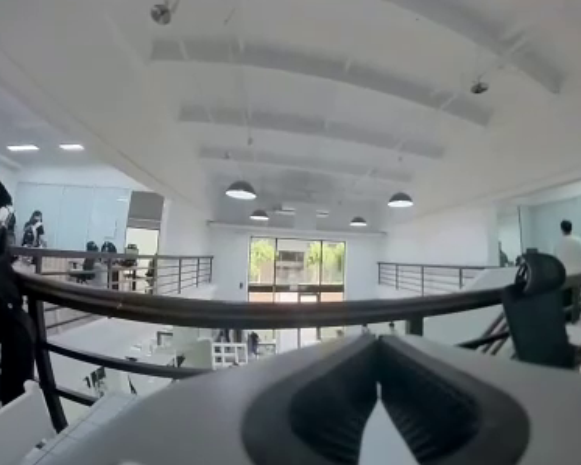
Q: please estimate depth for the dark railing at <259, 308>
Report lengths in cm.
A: 70.8 centimetres
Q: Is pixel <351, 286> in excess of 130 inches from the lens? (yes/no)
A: Yes
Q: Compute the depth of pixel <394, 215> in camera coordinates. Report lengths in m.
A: 5.862 metres
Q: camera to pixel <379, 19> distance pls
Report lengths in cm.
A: 187.7 centimetres
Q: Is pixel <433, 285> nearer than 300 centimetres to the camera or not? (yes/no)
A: No
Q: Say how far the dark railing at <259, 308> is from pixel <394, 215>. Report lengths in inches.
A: 233.6 inches
